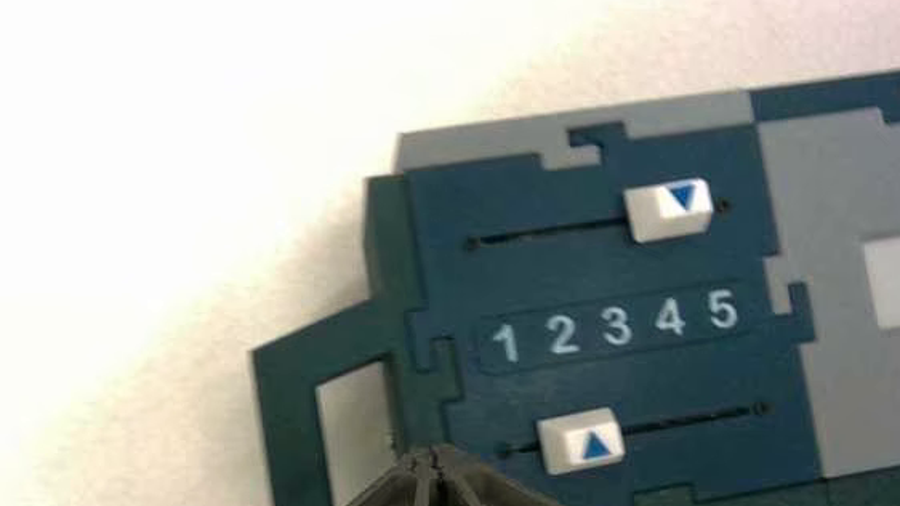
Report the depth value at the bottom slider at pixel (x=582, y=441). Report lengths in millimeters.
About 168 millimeters.
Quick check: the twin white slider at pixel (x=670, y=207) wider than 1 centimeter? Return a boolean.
True
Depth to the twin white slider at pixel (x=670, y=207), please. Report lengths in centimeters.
About 17.3 centimeters.
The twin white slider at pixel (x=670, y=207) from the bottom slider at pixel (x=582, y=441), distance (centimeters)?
About 6.3 centimeters.
